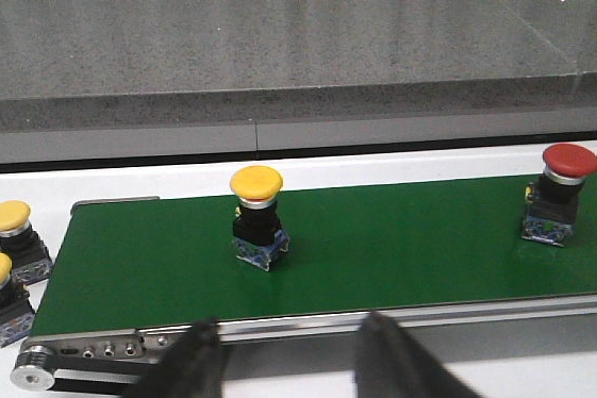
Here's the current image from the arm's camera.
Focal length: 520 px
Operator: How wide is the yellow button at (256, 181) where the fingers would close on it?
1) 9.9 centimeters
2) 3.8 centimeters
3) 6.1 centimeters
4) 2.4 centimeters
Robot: 2)
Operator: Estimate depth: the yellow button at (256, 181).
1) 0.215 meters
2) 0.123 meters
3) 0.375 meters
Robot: 3)
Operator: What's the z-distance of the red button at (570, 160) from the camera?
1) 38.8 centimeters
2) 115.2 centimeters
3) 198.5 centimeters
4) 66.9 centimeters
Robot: 1)
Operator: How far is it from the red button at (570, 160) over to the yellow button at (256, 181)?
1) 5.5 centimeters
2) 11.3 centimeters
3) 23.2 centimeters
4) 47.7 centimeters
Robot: 3)
